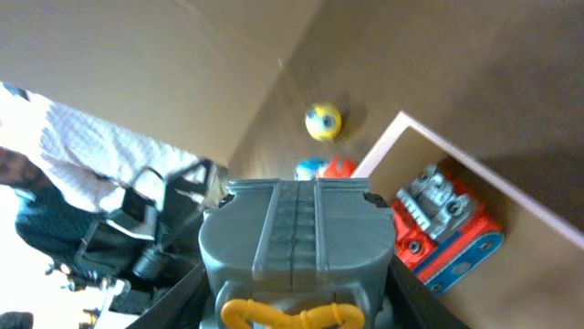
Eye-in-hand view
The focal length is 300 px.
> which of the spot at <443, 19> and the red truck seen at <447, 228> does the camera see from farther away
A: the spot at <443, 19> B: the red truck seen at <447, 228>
A
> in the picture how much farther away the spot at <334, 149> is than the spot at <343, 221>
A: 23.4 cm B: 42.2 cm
B
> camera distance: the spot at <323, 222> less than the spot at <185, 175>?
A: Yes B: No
A
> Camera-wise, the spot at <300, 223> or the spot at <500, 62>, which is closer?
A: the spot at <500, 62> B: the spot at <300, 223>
B
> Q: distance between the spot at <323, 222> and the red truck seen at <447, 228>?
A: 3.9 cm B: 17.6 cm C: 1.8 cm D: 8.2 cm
B
